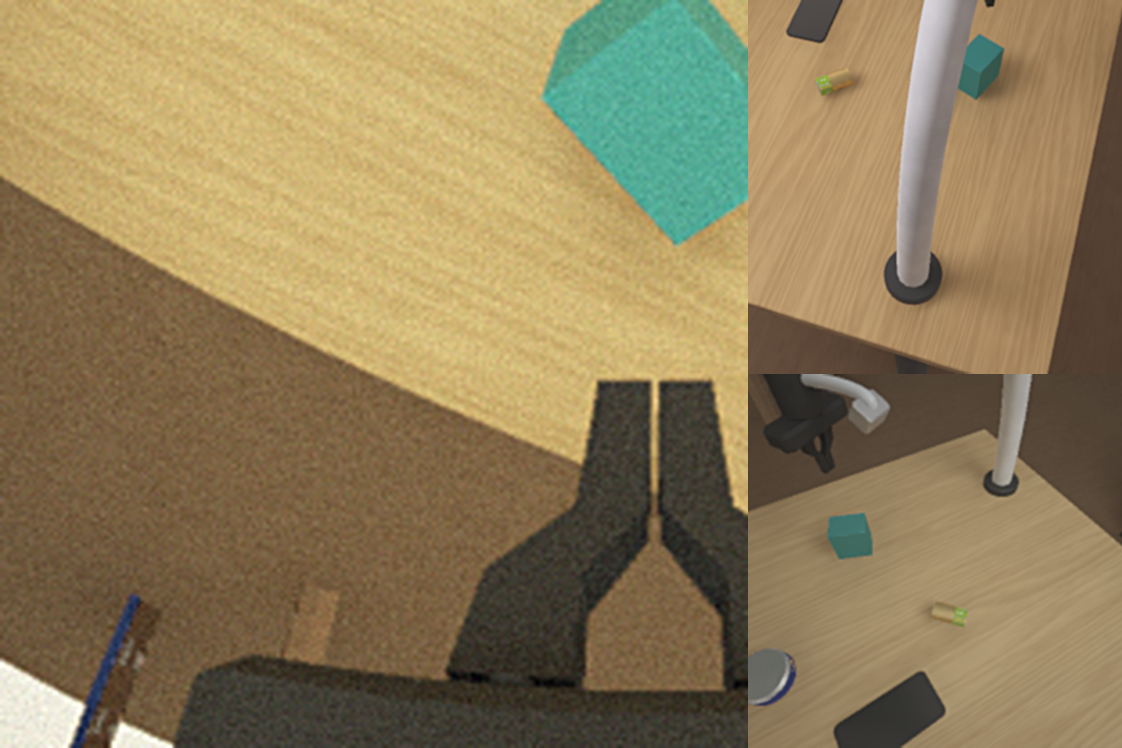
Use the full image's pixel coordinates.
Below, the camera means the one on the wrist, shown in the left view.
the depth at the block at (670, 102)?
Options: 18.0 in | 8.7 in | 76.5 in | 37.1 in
8.7 in

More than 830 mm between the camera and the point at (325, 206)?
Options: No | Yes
No

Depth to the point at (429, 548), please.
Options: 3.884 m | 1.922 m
1.922 m

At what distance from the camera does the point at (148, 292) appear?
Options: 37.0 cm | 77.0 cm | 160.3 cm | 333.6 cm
160.3 cm

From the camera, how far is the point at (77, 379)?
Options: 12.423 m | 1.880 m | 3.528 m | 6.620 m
1.880 m

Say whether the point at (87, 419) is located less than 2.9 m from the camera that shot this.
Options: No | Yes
Yes

